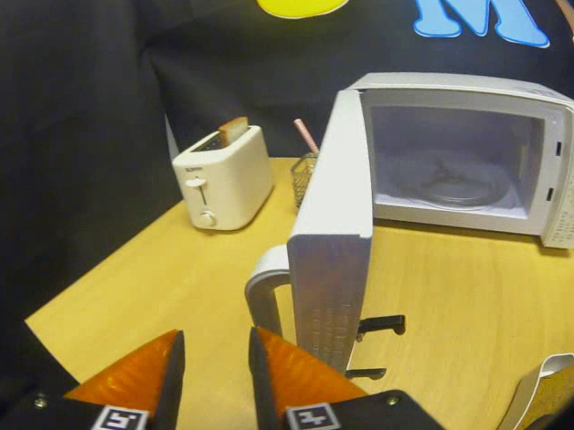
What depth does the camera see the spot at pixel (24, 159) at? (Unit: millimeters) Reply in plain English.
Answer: From the viewpoint of this photo, the spot at pixel (24, 159) is 546 mm away.
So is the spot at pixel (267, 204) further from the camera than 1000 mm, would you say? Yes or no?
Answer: No
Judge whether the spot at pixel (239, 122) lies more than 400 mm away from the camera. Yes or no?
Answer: Yes
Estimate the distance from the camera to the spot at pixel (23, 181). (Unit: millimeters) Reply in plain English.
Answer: The depth of the spot at pixel (23, 181) is 555 mm.
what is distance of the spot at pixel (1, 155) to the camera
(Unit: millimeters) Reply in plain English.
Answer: The spot at pixel (1, 155) lies at roughly 485 mm from the camera.
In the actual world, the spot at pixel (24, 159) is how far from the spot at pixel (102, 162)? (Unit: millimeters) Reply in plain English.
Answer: The straight-line distance between the spot at pixel (24, 159) and the spot at pixel (102, 162) is 251 mm.
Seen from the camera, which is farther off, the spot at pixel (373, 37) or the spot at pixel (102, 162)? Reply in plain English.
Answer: Between the spot at pixel (373, 37) and the spot at pixel (102, 162), the greater distance from the camera belongs to the spot at pixel (102, 162).
